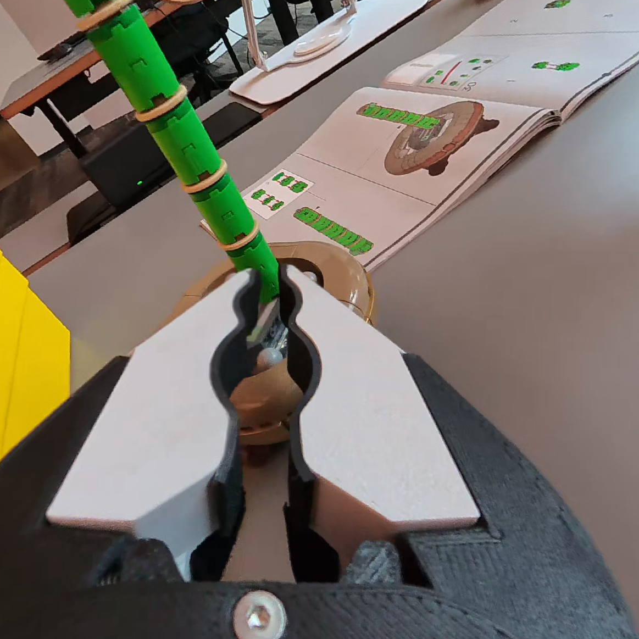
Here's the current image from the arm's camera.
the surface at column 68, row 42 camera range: 1.633 m
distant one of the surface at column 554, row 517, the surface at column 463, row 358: the surface at column 463, row 358
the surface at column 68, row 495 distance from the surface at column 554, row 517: 0.072 m
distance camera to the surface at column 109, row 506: 0.063 m
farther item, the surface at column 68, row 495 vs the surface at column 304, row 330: the surface at column 304, row 330
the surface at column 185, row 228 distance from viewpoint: 0.372 m
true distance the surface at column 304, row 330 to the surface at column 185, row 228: 0.303 m
